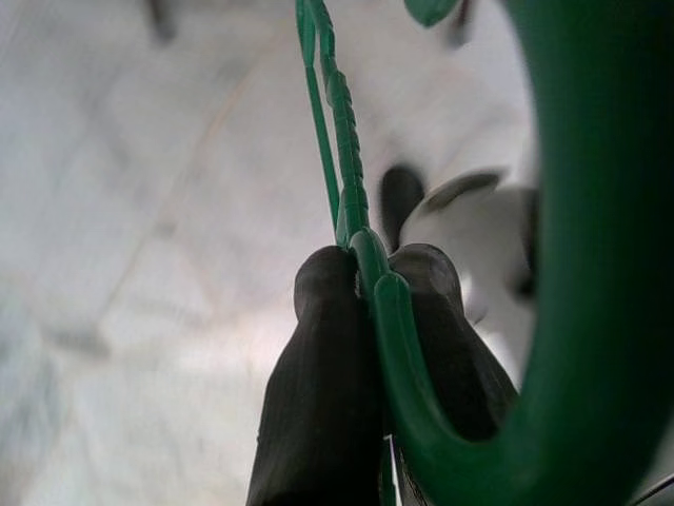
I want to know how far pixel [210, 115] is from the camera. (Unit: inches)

22.9

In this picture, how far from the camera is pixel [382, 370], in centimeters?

6.5

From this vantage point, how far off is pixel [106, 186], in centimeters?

61.2

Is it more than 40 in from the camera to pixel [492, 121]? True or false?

False.

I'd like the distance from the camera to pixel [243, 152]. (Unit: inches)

23.1

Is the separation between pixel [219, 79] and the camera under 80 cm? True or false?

True.

